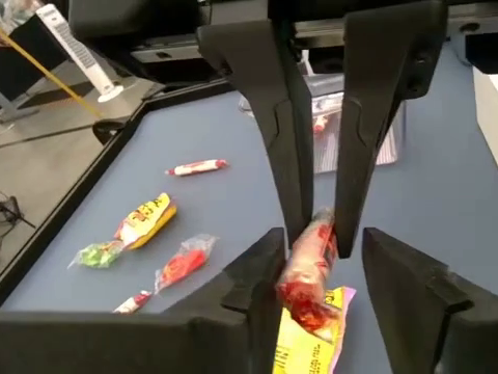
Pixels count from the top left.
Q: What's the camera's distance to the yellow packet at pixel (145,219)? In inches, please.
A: 15.1
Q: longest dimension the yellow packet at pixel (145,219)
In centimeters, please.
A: 7.2
